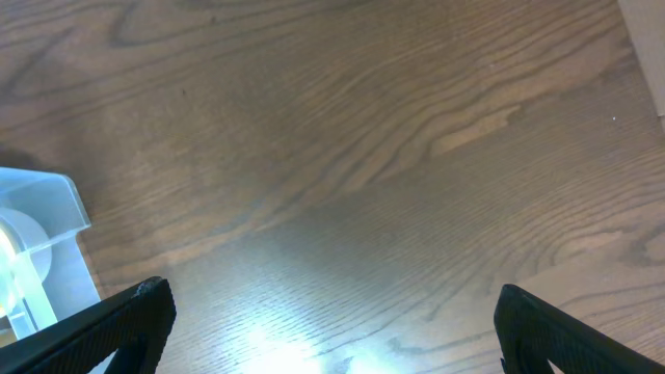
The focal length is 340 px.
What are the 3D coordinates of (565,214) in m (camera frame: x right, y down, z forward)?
(0.285, 0.035, 0.402)

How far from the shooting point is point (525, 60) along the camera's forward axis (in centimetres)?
39.1

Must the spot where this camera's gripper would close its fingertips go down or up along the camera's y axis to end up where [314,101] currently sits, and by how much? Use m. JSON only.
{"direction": "up", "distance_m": 0.130}

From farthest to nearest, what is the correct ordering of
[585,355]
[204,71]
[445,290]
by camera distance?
[445,290], [204,71], [585,355]

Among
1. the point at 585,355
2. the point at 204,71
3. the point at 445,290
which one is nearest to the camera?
the point at 585,355

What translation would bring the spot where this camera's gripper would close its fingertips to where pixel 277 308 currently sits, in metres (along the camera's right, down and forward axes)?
(-0.060, 0.107, 0.296)

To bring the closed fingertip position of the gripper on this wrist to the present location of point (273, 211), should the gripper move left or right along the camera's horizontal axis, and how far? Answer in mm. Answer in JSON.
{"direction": "left", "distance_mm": 63}

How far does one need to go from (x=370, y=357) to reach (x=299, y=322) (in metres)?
0.10

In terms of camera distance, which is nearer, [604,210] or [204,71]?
[204,71]

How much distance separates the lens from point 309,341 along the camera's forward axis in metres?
0.40

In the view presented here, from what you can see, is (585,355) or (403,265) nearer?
(585,355)

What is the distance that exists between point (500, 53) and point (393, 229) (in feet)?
0.78

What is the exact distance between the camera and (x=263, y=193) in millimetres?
384

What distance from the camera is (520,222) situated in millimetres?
400

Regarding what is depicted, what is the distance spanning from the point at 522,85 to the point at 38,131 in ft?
1.81

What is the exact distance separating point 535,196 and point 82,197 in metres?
0.52

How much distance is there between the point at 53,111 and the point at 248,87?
0.711ft

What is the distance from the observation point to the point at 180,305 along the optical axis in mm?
386

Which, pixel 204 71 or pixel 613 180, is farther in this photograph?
pixel 613 180

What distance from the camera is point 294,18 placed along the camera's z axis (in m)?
0.38

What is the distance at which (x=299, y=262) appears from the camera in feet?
1.28

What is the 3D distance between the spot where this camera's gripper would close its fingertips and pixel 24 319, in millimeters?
294

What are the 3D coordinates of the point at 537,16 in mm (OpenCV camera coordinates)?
(243, -198, 389)

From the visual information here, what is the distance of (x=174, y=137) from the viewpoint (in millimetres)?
376

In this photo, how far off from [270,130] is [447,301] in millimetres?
289

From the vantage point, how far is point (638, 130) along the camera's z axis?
40.2 cm

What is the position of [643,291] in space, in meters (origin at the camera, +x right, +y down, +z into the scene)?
(0.387, 0.130, 0.412)
